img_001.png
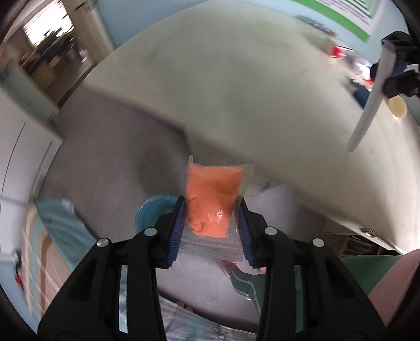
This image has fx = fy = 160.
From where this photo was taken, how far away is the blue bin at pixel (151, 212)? 672 mm
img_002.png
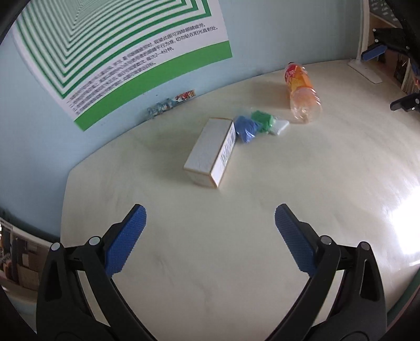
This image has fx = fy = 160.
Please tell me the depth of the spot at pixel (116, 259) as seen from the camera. 68 mm
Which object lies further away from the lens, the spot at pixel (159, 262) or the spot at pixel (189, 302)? the spot at pixel (159, 262)
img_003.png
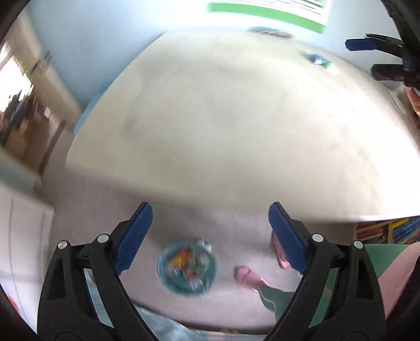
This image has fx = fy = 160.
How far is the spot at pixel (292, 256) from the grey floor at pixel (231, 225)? 928 mm
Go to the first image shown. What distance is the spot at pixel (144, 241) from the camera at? 71 mm
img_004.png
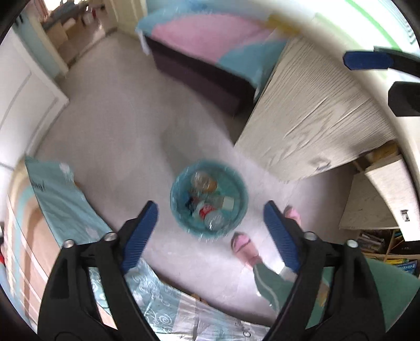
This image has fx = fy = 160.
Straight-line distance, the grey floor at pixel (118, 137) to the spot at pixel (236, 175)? 813 mm
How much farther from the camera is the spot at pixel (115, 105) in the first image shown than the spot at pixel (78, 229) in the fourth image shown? 653 mm
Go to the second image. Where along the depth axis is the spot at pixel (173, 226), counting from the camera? 310 mm
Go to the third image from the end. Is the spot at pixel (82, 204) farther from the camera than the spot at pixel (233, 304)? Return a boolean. true
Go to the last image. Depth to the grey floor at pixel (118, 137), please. 912 mm
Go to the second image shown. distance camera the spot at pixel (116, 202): 359 mm
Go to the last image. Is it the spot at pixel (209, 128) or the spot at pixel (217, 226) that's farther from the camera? the spot at pixel (209, 128)
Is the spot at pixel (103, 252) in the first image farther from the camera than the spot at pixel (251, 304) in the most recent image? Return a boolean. false
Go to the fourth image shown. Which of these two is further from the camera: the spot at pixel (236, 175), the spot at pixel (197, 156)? the spot at pixel (197, 156)
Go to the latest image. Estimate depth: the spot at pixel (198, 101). 968 mm
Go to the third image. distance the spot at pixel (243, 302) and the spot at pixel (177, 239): 591 mm
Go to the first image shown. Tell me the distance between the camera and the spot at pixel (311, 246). 65 mm
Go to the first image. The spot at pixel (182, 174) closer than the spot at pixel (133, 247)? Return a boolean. false
